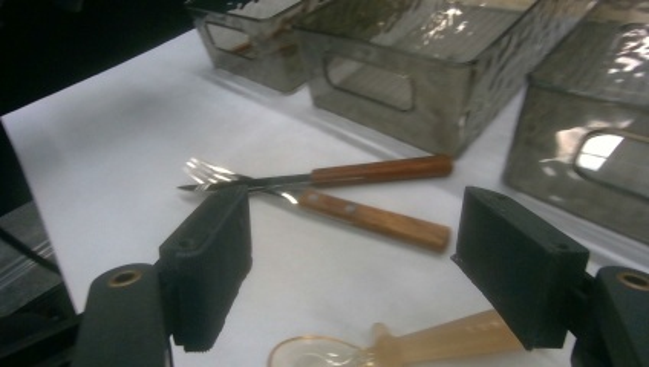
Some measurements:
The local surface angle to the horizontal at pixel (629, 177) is 87°.
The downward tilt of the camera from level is 46°.
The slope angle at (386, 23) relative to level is 80°.
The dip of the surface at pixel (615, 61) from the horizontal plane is 1°.
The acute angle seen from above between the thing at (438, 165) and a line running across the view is 3°.
